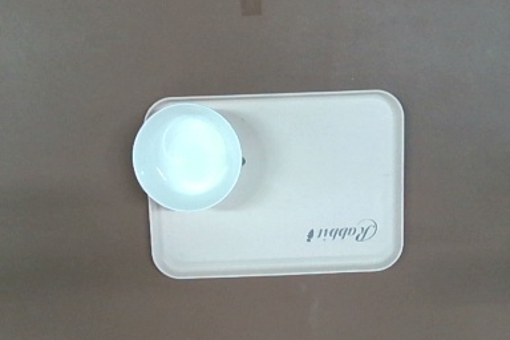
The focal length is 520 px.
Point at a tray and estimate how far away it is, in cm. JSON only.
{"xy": [311, 181], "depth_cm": 62.0}
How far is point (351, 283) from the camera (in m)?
0.64
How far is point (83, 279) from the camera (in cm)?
63.5
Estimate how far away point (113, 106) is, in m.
0.61
